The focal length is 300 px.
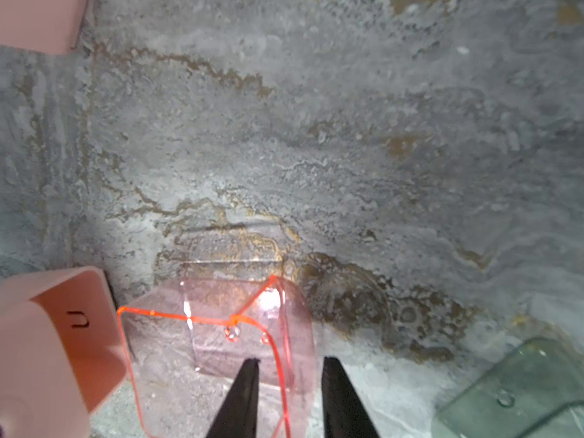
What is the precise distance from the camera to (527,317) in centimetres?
9.2

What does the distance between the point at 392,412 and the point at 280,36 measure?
129 mm

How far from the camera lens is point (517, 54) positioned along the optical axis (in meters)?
0.076

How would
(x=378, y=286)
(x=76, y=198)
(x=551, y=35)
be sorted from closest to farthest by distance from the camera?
(x=551, y=35), (x=378, y=286), (x=76, y=198)

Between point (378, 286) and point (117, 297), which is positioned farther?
point (117, 297)

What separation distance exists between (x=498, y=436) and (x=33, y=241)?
214mm

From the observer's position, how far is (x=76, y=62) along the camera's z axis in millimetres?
119

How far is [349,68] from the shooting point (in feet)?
0.292

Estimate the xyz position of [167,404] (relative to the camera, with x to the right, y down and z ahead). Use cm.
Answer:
(-6.1, 8.4, 15.2)

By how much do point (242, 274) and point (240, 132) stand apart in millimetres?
51

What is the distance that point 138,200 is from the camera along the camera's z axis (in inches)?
4.98

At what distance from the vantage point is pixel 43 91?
0.421 ft

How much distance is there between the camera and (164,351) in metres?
0.144

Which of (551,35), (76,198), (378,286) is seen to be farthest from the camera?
(76,198)

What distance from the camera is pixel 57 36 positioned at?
10.7 centimetres

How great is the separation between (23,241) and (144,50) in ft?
0.387

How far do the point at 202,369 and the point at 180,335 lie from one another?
0.018 meters

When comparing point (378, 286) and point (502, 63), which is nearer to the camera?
point (502, 63)

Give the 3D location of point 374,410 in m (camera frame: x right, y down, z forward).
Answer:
(0.031, 0.067, 0.116)

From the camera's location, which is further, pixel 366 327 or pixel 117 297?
pixel 117 297

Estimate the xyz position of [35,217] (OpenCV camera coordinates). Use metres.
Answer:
(-0.126, -0.001, 0.149)

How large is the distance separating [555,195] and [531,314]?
34mm

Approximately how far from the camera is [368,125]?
3.61 inches
